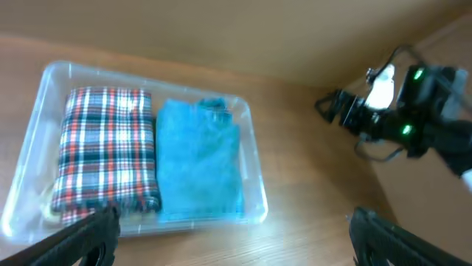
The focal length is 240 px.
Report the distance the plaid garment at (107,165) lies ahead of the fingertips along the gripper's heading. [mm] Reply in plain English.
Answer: Around 243 mm to go.
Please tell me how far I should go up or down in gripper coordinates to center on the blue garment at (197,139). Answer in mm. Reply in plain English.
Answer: It's 145 mm down in the gripper's frame.
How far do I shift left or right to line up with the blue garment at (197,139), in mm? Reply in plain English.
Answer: Looks like 77 mm left.
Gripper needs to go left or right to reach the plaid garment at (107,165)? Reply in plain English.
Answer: Left, no doubt.
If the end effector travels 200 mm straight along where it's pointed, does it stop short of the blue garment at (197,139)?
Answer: Yes.
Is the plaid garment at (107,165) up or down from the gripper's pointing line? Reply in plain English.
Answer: You'd move down.
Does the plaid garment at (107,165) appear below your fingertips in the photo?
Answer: No.
